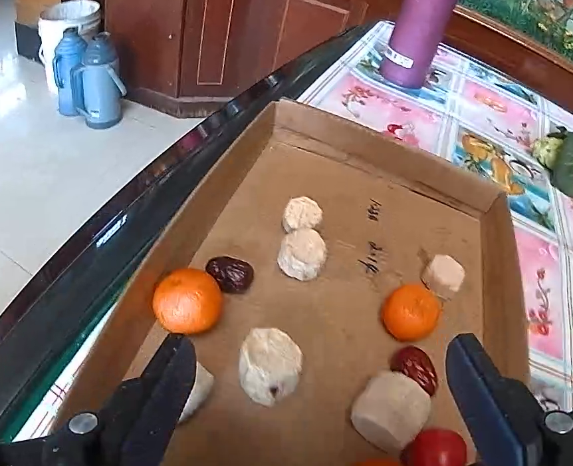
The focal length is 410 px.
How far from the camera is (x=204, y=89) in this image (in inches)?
62.06

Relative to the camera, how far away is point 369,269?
10.36 inches

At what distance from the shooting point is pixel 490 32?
1.072 metres

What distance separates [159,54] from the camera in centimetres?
144.3

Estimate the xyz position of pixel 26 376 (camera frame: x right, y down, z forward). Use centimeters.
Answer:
(-13.9, 7.5, 17.5)

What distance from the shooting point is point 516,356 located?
0.672ft

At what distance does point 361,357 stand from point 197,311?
9.4cm

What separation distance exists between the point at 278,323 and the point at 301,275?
0.033 m

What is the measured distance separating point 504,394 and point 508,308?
0.604 ft

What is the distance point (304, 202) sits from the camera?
0.846 ft

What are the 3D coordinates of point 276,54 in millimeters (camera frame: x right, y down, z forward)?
(-48, -674, 1451)

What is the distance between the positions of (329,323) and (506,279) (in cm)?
13.0

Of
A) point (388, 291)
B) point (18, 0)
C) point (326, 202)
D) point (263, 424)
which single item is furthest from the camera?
point (18, 0)

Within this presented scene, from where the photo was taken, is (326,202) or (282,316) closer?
(282,316)

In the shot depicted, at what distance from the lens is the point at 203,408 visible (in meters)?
0.184

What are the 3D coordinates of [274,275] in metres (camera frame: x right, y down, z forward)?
(-0.007, 0.025, 0.246)

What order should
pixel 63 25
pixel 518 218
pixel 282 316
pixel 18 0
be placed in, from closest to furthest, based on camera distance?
pixel 282 316, pixel 518 218, pixel 63 25, pixel 18 0

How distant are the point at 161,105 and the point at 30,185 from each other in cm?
63.6

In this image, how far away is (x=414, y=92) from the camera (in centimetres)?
48.0

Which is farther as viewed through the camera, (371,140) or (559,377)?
(371,140)

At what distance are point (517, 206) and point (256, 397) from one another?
0.312m

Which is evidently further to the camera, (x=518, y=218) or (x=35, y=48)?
(x=35, y=48)

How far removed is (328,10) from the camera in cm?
125.5
